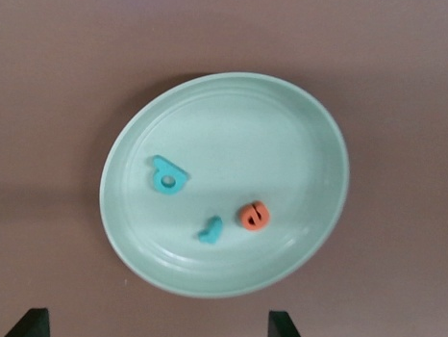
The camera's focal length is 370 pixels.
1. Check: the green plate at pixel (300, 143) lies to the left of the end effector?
no
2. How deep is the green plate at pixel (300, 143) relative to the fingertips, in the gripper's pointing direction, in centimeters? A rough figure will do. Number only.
15
